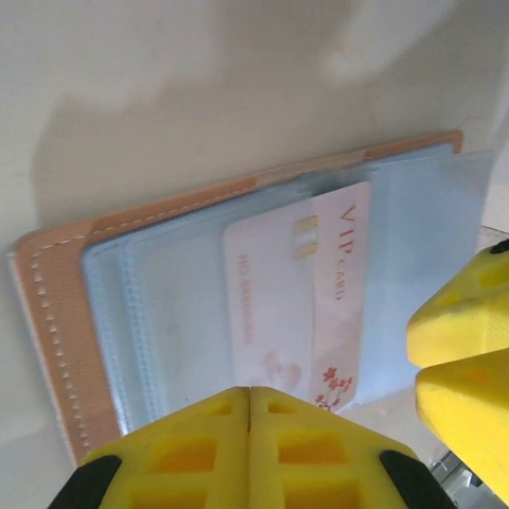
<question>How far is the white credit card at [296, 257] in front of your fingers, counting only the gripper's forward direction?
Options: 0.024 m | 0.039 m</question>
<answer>0.039 m</answer>
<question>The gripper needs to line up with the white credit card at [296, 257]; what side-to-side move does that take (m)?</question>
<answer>right 0.013 m</answer>
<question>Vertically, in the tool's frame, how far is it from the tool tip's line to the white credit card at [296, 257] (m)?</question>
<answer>up 0.019 m</answer>
